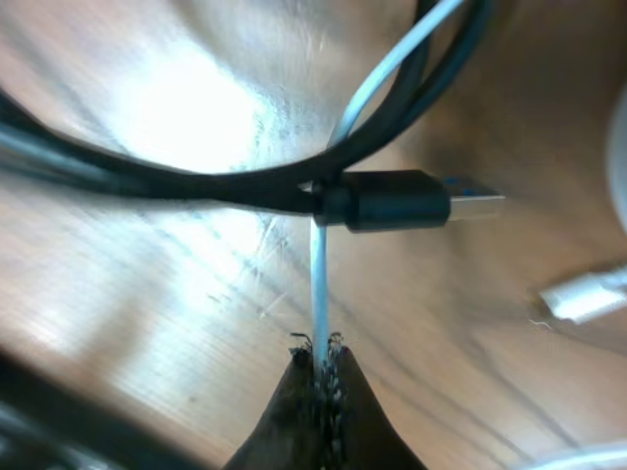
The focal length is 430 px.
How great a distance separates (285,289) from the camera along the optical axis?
0.537 ft

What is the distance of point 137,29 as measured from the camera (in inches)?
4.84

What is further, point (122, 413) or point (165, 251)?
point (122, 413)

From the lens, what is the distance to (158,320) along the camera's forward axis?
181 millimetres

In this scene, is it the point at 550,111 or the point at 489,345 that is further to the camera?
the point at 489,345

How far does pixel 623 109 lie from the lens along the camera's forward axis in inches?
4.59

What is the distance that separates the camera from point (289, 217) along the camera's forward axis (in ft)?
0.484

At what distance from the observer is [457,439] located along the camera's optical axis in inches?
7.63

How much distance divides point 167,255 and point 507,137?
12.5 cm

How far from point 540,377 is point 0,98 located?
22.3cm

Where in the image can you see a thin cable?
(320, 282)

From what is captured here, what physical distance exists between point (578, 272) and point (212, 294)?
134 mm

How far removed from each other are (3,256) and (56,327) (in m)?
0.039

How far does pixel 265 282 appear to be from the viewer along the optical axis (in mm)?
163

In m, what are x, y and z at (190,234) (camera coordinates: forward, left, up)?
(0.157, 0.046, 0.000)

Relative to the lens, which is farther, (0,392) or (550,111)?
(0,392)

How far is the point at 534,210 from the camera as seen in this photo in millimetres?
135

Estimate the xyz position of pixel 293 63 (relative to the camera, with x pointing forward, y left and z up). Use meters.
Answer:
(0.122, 0.006, 0.050)

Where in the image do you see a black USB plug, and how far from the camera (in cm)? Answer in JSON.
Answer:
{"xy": [402, 204], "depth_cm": 11.2}
